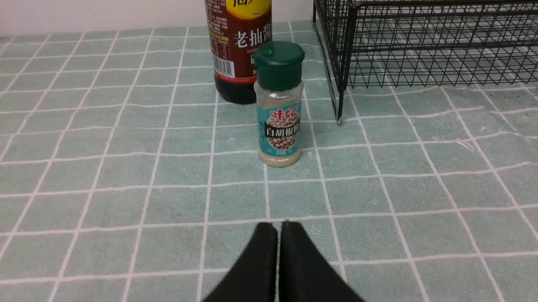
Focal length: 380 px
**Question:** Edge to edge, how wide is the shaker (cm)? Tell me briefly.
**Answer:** Approximately 3.4 cm.

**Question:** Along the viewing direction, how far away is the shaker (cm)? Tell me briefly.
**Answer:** Approximately 29.1 cm.

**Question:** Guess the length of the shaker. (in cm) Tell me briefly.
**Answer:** 10.3 cm end to end.

